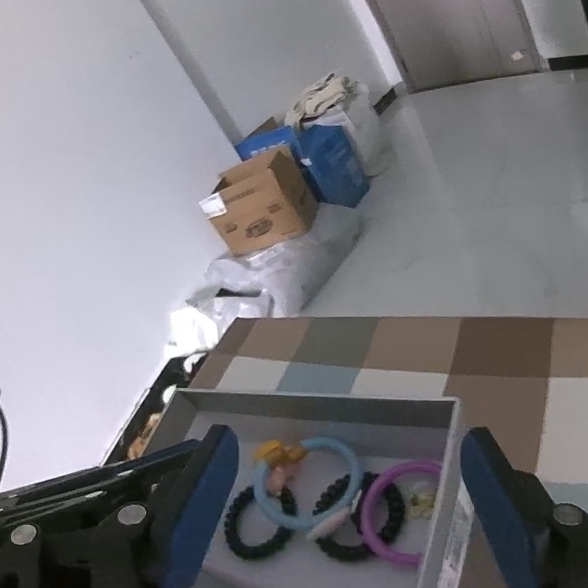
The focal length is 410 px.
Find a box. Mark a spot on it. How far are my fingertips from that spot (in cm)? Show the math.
Where the fingertips would meet: at (353, 438), depth ≈ 12.9 cm
Box: at (260, 203), depth ≈ 104.8 cm
Ahead = object depth − fingertip depth = 104.8 − 12.9 = 91.9 cm
Right of the fingertips ≈ -24.3 cm
Down from the fingertips ≈ -37.2 cm
Distance = √(ahead² + right² + down²) = √(91.9² + (-24.3)² + (-37.2)²) = 102.1 cm
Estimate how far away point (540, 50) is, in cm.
163.8
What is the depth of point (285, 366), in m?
0.311
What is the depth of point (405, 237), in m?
1.136
